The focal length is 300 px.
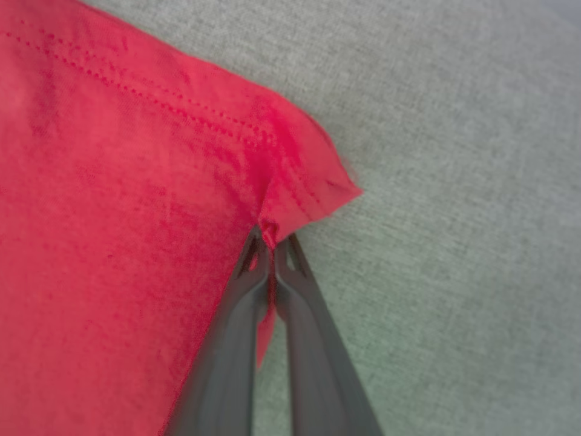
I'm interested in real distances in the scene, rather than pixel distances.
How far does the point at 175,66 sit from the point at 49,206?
5.8cm

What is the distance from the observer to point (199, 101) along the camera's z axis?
8.8 cm

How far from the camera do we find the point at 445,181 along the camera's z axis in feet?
0.337

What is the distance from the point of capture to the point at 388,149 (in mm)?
98

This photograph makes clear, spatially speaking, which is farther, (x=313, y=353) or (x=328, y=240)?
(x=328, y=240)

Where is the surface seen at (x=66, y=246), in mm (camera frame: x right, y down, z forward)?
(-70, 9, 86)

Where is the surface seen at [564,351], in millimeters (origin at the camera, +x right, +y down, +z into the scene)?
(108, 52, 119)

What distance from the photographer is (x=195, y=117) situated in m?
0.089

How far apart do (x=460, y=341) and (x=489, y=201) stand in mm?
51

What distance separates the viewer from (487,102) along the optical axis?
0.104 metres

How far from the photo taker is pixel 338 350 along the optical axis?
63 millimetres

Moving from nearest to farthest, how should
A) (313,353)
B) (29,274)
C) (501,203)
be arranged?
1. (313,353)
2. (29,274)
3. (501,203)

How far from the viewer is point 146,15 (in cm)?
8.3

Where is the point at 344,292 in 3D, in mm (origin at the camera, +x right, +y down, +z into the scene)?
(18, 25, 101)

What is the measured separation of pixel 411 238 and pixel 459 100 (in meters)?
0.049

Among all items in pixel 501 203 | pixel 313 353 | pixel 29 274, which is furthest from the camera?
pixel 501 203

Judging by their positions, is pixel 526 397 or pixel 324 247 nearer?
pixel 324 247

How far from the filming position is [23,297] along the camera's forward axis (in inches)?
3.34

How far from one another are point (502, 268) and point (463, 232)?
0.021 m

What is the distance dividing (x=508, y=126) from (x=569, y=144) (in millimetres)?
27

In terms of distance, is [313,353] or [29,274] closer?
[313,353]

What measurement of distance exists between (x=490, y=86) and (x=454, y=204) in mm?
42

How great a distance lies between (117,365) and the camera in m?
0.091
